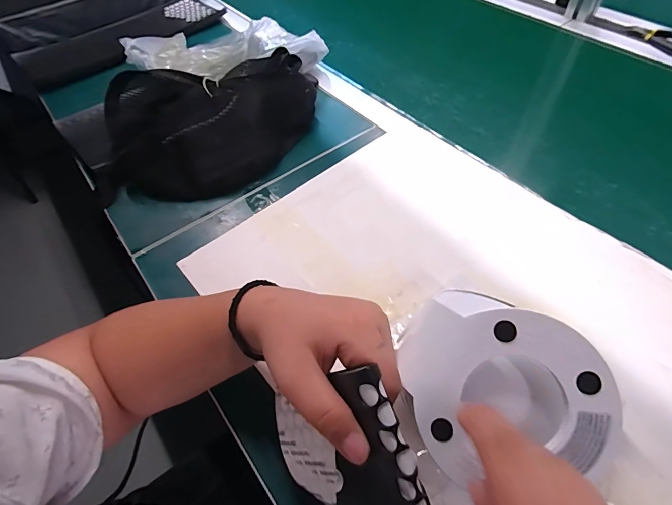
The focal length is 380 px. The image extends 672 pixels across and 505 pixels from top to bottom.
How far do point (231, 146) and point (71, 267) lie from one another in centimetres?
181.6

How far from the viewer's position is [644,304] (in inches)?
13.49

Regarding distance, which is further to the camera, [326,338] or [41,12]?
[41,12]

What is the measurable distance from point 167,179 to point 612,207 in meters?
0.516

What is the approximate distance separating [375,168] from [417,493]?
0.357 metres

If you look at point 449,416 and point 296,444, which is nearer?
point 449,416

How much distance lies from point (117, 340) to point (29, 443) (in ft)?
0.270

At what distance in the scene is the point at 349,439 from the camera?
0.186 meters

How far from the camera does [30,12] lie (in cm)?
68.4

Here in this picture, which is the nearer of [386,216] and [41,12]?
[386,216]

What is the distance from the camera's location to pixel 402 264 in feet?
1.224

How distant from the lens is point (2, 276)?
1.781 meters

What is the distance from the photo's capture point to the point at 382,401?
0.578 ft

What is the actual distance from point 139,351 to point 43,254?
1.944 metres

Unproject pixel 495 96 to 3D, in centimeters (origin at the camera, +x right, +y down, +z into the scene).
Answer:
(38.3, -37.5, 90.1)

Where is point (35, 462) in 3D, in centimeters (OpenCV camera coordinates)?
(-17.6, 12.2, 22.4)

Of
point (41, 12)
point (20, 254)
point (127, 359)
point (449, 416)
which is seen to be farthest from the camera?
point (20, 254)

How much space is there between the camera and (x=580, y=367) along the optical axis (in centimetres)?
17.8

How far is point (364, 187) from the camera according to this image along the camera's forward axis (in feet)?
1.452

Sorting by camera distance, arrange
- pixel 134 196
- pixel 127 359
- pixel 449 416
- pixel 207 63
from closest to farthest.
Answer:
pixel 449 416
pixel 127 359
pixel 134 196
pixel 207 63

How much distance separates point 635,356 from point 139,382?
0.402 metres

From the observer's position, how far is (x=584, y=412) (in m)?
0.177

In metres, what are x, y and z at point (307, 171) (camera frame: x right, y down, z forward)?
(-0.036, -0.103, 0.477)
